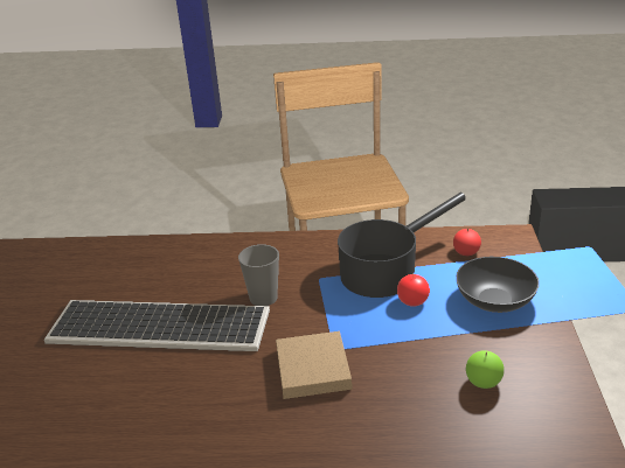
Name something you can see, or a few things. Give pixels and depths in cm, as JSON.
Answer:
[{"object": "keyboard", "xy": [160, 326], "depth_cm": 149.6}, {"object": "cup", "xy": [261, 276], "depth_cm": 150.4}, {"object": "bowl", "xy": [497, 284], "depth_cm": 156.4}, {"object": "pot", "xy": [382, 246], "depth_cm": 168.0}]

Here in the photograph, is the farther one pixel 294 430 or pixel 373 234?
pixel 373 234

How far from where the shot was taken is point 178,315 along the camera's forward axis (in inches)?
60.02

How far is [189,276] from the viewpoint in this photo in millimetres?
1671

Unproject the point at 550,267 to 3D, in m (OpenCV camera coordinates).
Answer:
(0.534, 0.076, 1.613)

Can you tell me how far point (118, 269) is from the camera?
1.71 m

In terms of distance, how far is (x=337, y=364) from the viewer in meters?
1.35

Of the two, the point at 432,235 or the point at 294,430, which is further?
the point at 432,235

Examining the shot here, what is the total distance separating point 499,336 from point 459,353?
0.10m

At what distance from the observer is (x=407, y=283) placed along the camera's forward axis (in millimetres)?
1498

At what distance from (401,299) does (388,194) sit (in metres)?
1.27

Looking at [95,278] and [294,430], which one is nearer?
[294,430]

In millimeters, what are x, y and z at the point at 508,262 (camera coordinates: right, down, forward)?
(425, 61, 1562)

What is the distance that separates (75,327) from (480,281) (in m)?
0.85

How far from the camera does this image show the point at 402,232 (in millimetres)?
1631

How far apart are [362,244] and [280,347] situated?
1.238 ft

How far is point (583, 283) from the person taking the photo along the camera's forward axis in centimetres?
155.9

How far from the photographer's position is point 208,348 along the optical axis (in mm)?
1447
